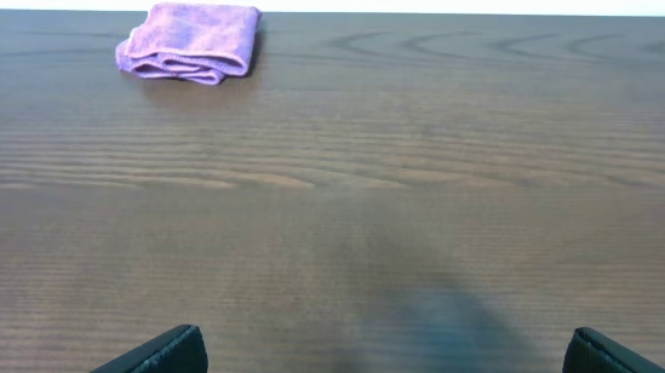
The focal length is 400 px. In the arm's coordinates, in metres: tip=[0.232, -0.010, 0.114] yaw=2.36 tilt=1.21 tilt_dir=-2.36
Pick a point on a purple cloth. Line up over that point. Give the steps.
Purple cloth: at (189, 44)
Going straight down, the gripper lands: below the picture
Offset right in the picture ≈ -0.198 m
Offset up in the picture ≈ 0.357 m
Picture right, in the arm's axes = (cos(yaw), sin(yaw)) = (cos(2.36), sin(2.36)) = (-0.710, 0.704)
Picture up, in the arm's axes = (-sin(yaw), cos(yaw)) = (-0.704, -0.710)
Move = offset right × picture right + offset up × picture up = -0.198 × (-0.710, 0.704) + 0.357 × (-0.704, -0.710) = (-0.111, -0.393) m
Goal = tip + move = (0.232, -0.010) + (-0.111, -0.393) = (0.121, -0.403) m
Length of the move = √((-0.111)² + (-0.393)²) = 0.408 m
Lined up to begin with (within 0.02 m)? 0.408 ≥ 0.02, so no
